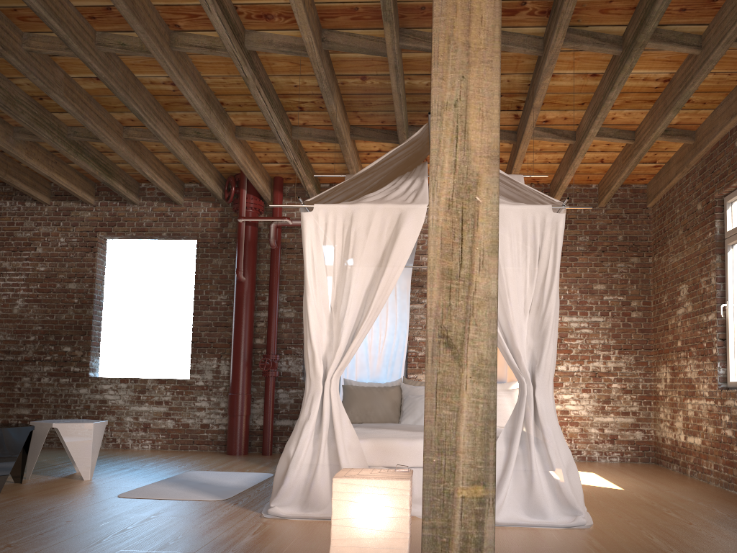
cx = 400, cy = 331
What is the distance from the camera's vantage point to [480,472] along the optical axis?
2489mm

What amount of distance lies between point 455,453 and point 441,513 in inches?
9.4

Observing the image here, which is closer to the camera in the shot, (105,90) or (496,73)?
(496,73)

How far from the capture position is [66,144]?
6.54m

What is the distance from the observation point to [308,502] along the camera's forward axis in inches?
162

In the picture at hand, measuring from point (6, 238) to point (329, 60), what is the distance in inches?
218

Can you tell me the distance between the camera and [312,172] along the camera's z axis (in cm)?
744

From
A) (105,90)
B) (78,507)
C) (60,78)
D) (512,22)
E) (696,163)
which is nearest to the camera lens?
(78,507)

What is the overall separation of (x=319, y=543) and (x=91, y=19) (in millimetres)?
4174

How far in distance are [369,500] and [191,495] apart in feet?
8.89

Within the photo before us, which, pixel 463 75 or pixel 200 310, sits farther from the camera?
pixel 200 310

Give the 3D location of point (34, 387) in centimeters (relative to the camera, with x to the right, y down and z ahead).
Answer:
(-460, 70, 800)

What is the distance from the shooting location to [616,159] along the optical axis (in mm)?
7015

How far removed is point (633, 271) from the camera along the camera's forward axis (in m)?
7.69

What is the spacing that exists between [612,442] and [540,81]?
14.4 ft

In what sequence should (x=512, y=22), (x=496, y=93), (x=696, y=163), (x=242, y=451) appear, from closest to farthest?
(x=496, y=93), (x=512, y=22), (x=696, y=163), (x=242, y=451)

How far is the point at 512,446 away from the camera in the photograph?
4146 mm

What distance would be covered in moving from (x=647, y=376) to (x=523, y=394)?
400 cm

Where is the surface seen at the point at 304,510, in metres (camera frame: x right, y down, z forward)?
(-0.62, 1.17, 4.13)

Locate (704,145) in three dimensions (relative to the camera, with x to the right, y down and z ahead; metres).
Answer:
(2.91, -1.78, 6.10)

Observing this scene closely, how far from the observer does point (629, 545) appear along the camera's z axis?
11.7 feet

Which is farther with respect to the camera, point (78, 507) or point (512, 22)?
point (512, 22)

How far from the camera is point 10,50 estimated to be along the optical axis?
4791 mm
